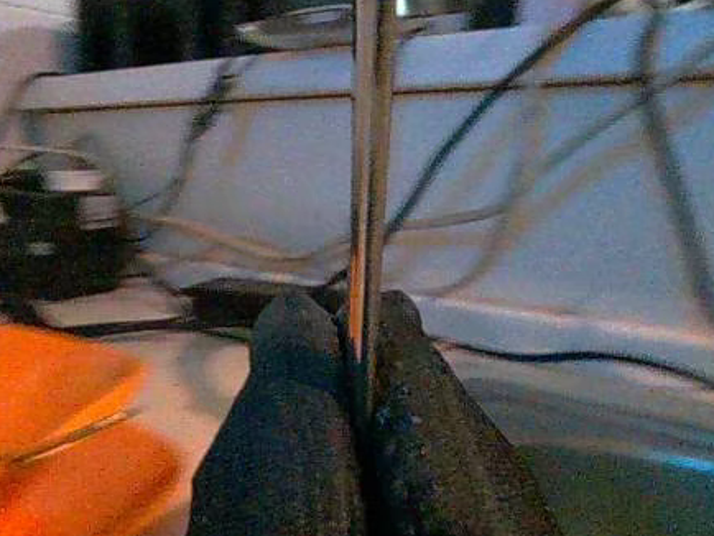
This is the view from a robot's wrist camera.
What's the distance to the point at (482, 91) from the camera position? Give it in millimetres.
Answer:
roughly 463 mm
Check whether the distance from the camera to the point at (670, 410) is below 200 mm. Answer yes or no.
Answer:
no
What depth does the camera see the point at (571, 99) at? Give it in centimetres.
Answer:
roughly 43.0 cm
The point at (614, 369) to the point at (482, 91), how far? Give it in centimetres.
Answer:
roughly 20.5 cm
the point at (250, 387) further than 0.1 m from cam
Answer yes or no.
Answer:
no
